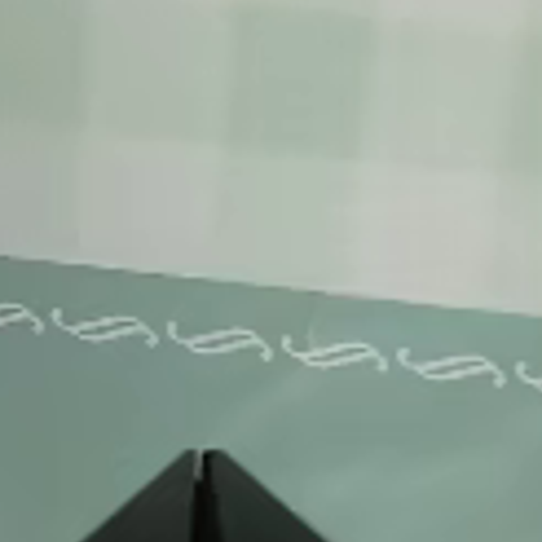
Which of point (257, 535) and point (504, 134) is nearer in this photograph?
point (257, 535)

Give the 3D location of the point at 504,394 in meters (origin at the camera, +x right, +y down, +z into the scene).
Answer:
(0.076, 0.040, 0.337)

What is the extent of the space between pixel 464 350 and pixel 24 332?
0.471ft

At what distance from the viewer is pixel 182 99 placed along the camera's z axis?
0.305 metres

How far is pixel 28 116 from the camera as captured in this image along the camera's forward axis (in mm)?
306

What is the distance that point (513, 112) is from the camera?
0.309 meters

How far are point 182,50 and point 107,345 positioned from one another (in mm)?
98

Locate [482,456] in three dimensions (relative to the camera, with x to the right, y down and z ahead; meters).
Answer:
(0.069, 0.061, 0.339)

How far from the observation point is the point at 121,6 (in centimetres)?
29.7

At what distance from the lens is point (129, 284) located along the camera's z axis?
1.057 feet

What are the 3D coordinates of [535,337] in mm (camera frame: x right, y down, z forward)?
(85, 21, 333)

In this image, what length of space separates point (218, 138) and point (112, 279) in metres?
0.057

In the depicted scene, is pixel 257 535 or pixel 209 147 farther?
pixel 209 147

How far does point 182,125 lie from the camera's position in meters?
0.308

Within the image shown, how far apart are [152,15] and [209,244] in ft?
0.237

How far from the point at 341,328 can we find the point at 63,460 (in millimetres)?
104

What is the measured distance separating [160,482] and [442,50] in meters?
0.177

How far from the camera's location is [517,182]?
316 millimetres

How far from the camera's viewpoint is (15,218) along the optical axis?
31.5cm

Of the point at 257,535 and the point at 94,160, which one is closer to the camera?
the point at 257,535

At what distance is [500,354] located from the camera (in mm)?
334
